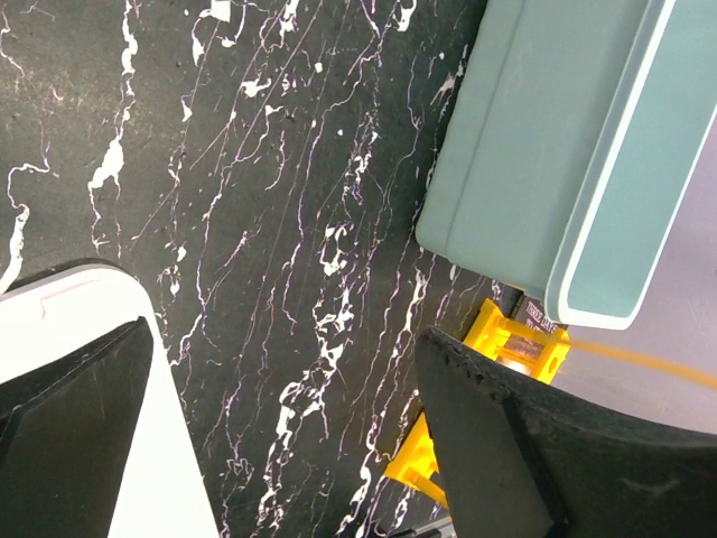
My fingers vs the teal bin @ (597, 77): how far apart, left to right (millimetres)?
210 mm to the right or so.
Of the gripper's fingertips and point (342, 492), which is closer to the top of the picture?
The gripper's fingertips are nearer the top of the picture than point (342, 492).
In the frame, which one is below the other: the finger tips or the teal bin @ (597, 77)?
In the frame, the finger tips are below the teal bin @ (597, 77).
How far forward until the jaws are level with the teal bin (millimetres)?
The teal bin is 224 mm ahead.
